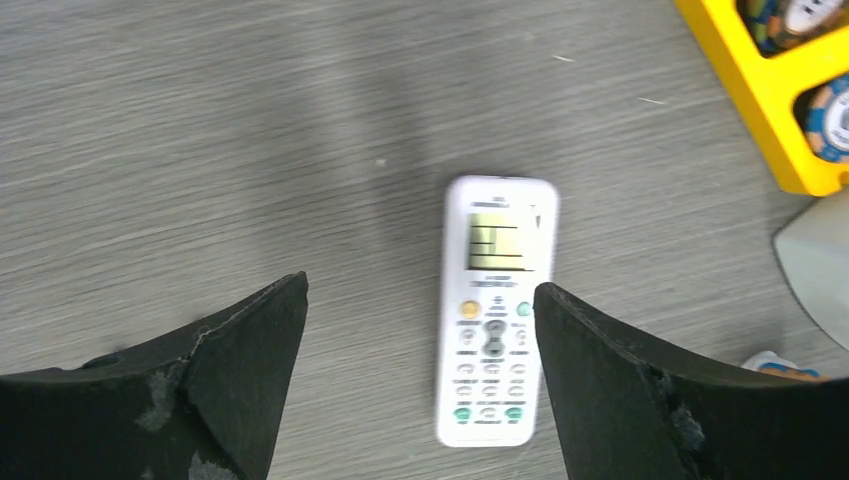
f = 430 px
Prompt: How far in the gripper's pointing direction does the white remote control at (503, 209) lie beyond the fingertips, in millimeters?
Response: 49 mm.

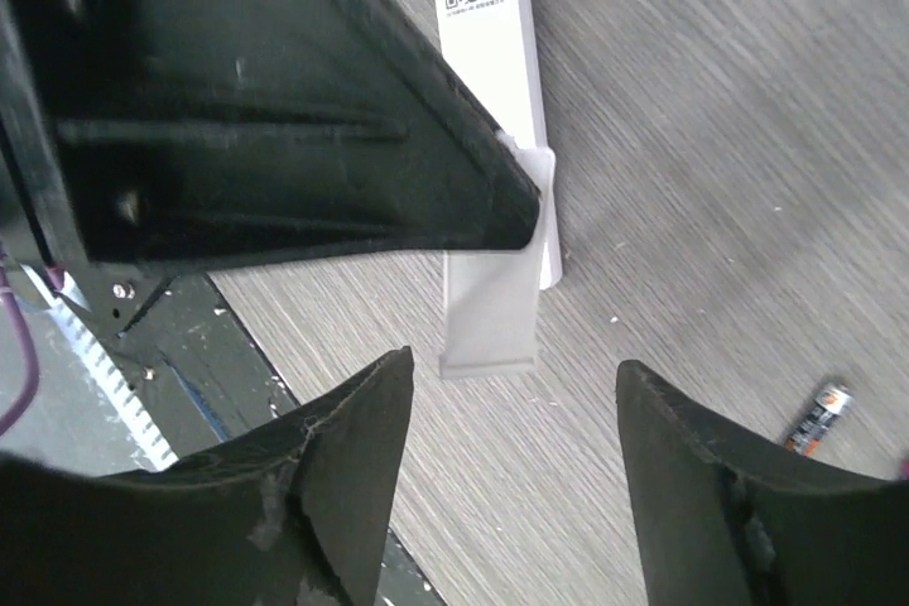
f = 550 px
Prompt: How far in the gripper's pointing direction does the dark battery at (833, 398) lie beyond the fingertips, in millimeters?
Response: 23 mm.

